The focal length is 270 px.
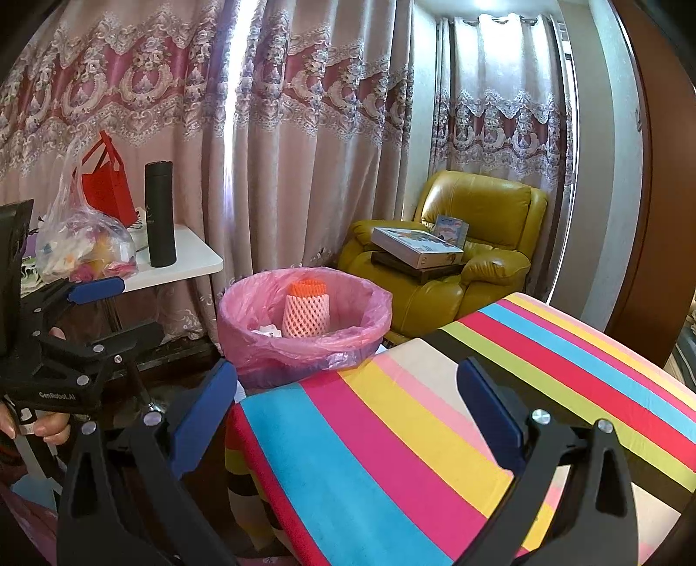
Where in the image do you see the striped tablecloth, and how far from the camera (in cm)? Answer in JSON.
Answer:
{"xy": [435, 435], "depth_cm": 20.7}

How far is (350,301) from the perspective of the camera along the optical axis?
459 mm

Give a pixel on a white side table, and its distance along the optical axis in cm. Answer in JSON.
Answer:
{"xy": [191, 261], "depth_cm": 53.1}

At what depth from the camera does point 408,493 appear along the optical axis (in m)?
0.15

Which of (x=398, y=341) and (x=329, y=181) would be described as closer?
(x=398, y=341)

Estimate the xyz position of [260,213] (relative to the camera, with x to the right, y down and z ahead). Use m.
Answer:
(-0.368, -0.305, 1.064)

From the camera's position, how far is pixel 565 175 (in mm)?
1127

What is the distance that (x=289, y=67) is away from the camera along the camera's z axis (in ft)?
2.96

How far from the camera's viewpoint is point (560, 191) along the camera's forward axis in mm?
1193

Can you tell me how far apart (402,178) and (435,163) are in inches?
16.98

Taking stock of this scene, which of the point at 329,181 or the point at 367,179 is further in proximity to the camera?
the point at 367,179

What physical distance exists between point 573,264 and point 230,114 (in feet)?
6.03

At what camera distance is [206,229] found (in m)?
0.95

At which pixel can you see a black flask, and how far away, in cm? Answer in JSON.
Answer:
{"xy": [160, 215], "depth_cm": 44.3}

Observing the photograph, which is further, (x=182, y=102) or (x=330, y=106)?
(x=330, y=106)

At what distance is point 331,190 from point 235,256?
2.075 feet

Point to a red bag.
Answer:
(106, 183)

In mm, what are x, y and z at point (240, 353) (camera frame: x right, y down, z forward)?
(-120, 75, 278)

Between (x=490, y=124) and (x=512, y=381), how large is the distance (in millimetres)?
1904

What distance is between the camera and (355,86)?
1.14m

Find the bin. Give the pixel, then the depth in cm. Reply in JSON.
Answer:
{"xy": [304, 352], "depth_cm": 27.0}

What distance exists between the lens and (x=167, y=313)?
1.03 m
